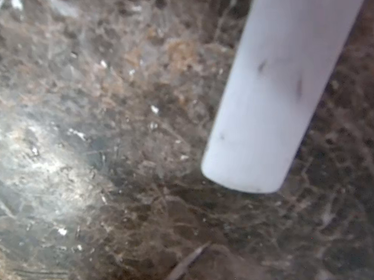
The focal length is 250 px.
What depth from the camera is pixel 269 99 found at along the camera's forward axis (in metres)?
0.077

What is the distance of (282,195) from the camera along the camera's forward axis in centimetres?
9.0

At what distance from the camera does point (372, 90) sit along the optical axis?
0.288 feet

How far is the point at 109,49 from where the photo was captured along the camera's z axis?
75 millimetres

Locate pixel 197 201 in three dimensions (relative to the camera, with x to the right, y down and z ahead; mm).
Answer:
(3, 20, 86)

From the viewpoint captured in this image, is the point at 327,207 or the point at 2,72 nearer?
the point at 2,72

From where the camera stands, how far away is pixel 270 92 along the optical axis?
77mm

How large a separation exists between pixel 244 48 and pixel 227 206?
4.5cm

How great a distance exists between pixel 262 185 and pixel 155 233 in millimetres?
38

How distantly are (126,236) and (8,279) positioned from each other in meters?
0.051

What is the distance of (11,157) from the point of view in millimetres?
75

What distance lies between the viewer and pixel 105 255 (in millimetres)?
85

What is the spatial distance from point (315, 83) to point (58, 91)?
0.074 meters

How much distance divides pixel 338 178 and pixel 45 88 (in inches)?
3.82

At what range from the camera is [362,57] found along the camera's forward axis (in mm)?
86

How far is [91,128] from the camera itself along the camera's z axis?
78 millimetres

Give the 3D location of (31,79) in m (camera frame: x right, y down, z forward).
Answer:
(-0.049, -0.018, 0.073)

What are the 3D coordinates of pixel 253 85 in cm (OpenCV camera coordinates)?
(1.7, -1.3, 7.6)

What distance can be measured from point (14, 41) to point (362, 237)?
0.417 ft
